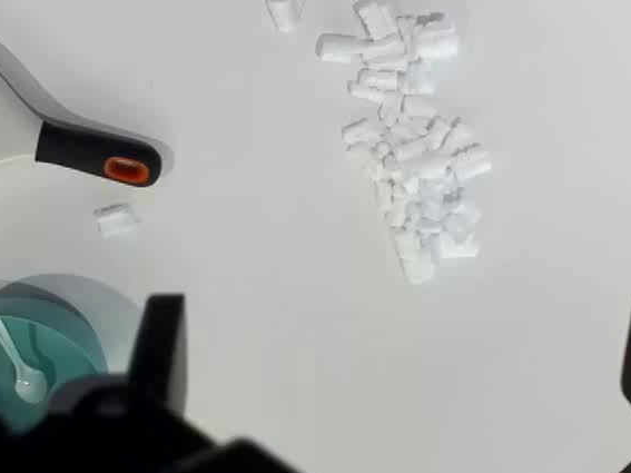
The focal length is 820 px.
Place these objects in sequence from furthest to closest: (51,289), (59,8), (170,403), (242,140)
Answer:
1. (51,289)
2. (242,140)
3. (59,8)
4. (170,403)

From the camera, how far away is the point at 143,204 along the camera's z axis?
73.3cm

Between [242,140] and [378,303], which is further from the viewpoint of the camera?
[378,303]

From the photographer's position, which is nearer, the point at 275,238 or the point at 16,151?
the point at 16,151

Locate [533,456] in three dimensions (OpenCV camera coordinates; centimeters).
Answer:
(22.9, 23.3, 88.6)

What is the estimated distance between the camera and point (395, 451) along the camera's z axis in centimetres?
88.2

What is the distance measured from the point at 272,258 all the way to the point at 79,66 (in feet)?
0.80

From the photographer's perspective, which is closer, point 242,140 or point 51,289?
point 242,140

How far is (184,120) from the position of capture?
69.4 cm

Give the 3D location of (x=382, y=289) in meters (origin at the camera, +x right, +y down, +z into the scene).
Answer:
(0.062, 0.051, 0.781)

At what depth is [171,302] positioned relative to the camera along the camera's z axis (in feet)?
0.51

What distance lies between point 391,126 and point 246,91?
126 millimetres

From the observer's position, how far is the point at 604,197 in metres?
0.74

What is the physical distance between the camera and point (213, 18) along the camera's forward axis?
25.63 inches

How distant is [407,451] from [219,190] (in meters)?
0.36

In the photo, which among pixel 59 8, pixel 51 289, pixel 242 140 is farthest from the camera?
pixel 51 289

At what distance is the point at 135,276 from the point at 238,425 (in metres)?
0.21

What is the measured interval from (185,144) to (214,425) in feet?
1.07

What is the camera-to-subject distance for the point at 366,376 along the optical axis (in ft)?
2.73

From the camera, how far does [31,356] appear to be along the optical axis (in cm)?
79.9

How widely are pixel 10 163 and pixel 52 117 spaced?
5.4cm

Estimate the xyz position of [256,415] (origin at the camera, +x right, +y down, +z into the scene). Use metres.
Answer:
(-0.063, 0.189, 0.858)

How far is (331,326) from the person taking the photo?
2.633 ft
